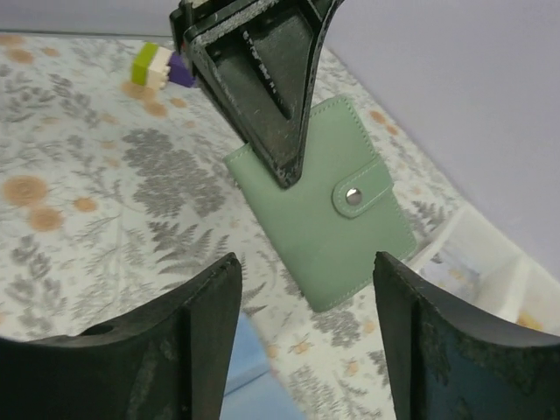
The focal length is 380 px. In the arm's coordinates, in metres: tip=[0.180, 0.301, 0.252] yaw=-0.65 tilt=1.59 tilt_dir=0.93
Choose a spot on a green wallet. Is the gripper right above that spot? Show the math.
Green wallet: pixel (332, 219)
Where the gripper would land: (197, 411)
Offset right in the image ≈ 0.028 m
Offset up in the image ≈ 0.055 m
Image right, in the arm's axes = (cos(yaw), sin(yaw)) = (cos(-0.65), sin(-0.65)) = (0.796, -0.605)
Image up, in the arm's axes = (-sin(yaw), cos(yaw)) = (0.605, 0.796)
Move = offset right * image right + offset up * image up = 0.028 * (0.796, -0.605) + 0.055 * (0.605, 0.796) = (0.056, 0.027) m
Target = tip + move = (0.180, 0.301) + (0.056, 0.027) = (0.236, 0.328) m
Length of the move = sqrt(0.056^2 + 0.027^2) = 0.062 m
Lined up (within 0.02 m)? 0.062 >= 0.02, so no
